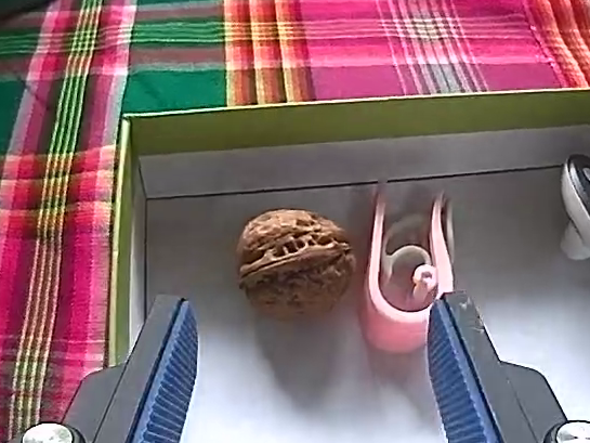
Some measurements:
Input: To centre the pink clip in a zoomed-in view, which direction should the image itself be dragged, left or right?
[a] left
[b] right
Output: [a] left
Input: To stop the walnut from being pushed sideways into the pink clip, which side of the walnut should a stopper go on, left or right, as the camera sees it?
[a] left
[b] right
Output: [b] right
